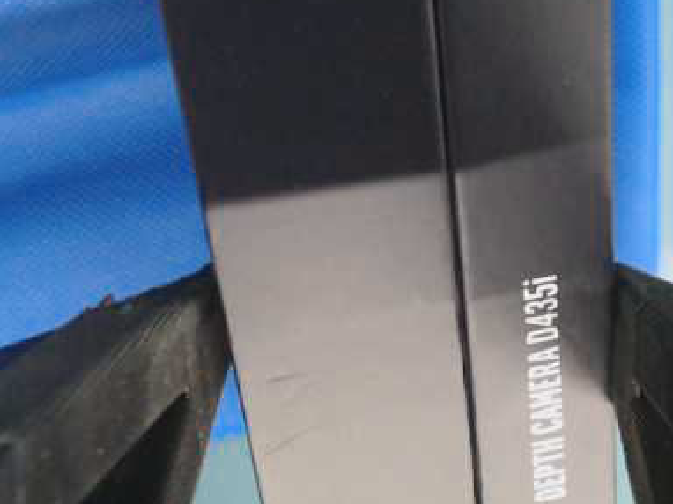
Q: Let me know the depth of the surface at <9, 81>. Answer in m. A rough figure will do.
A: about 0.22 m
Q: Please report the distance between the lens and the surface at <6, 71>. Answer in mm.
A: about 217 mm
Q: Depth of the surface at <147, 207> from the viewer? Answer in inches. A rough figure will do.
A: about 9 in
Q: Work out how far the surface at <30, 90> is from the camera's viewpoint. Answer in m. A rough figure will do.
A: about 0.22 m
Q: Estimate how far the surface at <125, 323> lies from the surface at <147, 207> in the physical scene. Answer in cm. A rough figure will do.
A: about 9 cm
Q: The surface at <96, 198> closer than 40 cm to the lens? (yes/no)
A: yes
